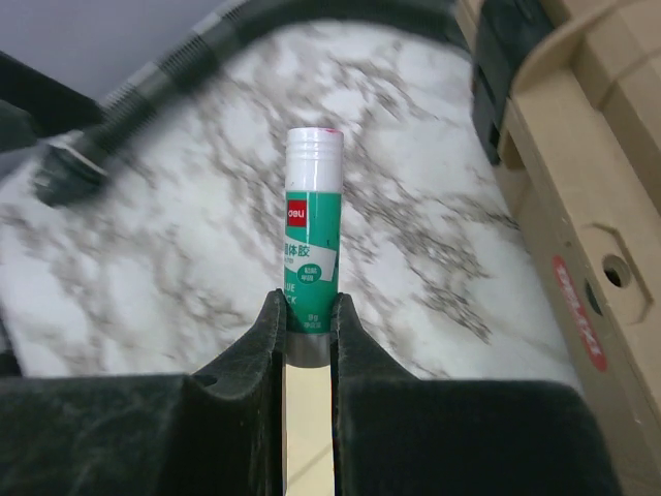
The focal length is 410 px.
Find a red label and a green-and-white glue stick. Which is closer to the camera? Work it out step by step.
Red label: pixel (589, 336), depth ≈ 25.4 cm
Green-and-white glue stick: pixel (313, 180), depth ≈ 13.6 cm
Compare the depths: 13.6 < 25.4
Answer: green-and-white glue stick
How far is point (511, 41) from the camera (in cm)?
19.7
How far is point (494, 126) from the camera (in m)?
0.25
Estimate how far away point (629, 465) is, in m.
0.24
